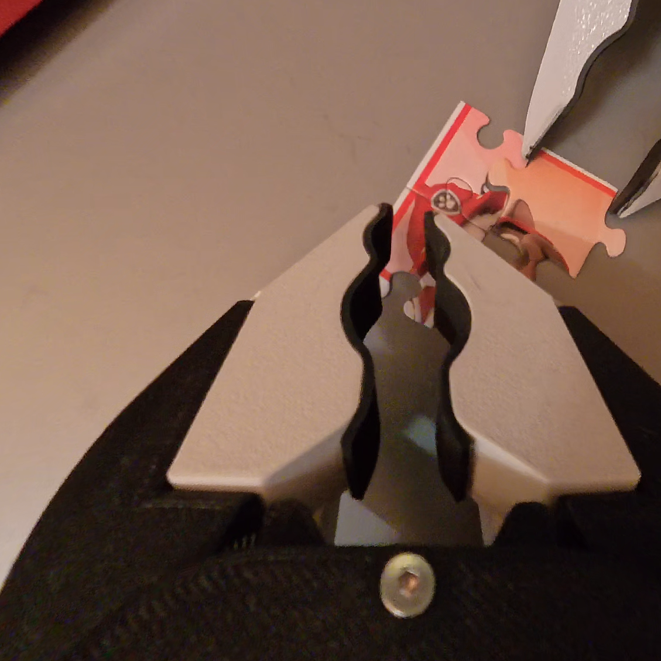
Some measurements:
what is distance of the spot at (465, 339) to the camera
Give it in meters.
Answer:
0.096 m
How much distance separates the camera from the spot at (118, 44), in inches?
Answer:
7.0 in
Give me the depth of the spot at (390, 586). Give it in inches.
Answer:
2.2 in
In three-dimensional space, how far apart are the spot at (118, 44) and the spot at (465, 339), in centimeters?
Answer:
17.1 cm
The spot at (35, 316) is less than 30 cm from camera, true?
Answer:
Yep
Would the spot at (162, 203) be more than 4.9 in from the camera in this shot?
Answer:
Yep
